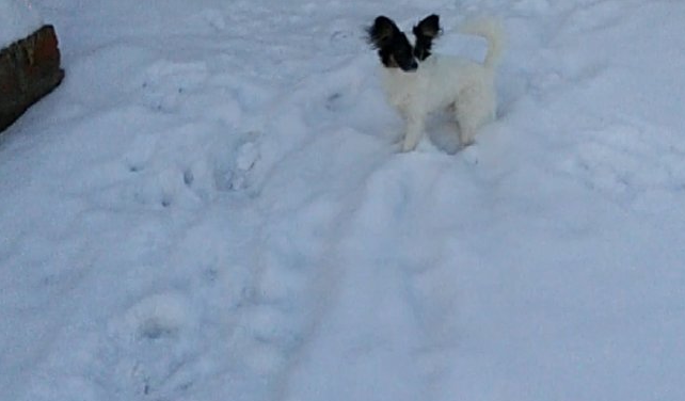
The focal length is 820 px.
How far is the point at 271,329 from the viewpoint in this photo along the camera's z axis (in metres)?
2.06

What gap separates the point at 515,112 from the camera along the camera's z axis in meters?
2.63

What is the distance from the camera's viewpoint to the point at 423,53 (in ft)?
7.60

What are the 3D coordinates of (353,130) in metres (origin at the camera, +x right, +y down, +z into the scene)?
(0.04, -0.23, 2.72)

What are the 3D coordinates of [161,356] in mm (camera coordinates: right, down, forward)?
(-431, 374, 2039)

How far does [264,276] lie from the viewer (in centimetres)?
220

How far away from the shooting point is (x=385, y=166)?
2480 millimetres

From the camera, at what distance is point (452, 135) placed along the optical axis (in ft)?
8.84

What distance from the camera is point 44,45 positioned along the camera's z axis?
2.90m

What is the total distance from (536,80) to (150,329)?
5.06 ft

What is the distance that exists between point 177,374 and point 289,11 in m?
2.04

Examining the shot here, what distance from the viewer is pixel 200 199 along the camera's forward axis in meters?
2.52

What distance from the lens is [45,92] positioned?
116 inches

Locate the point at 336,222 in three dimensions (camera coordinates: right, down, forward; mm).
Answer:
(-15, 61, 2340)
